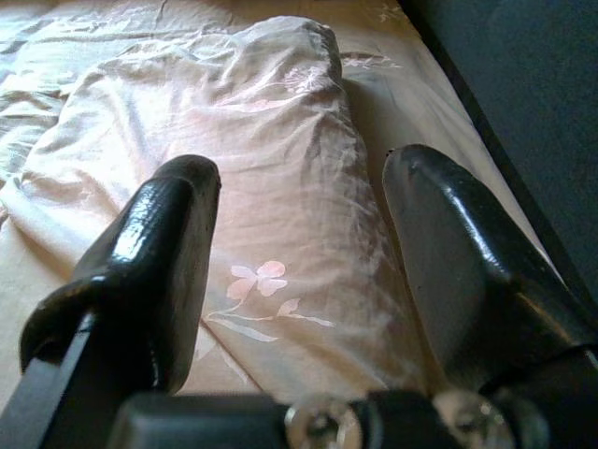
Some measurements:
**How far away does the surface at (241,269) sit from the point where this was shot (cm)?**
It's roughly 26 centimetres from the lens.

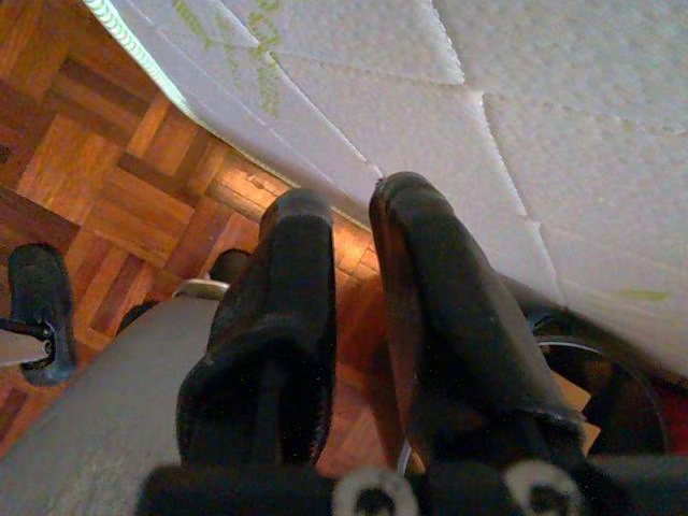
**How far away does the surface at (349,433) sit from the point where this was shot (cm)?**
It's roughly 74 centimetres from the lens.

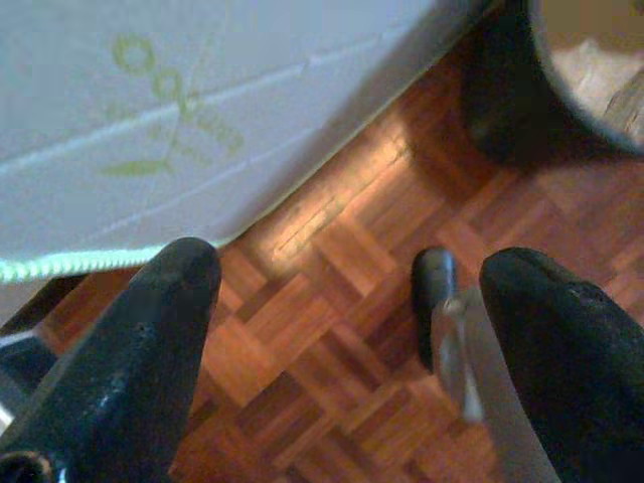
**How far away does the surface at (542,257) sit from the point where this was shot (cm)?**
It's roughly 9 centimetres from the lens.

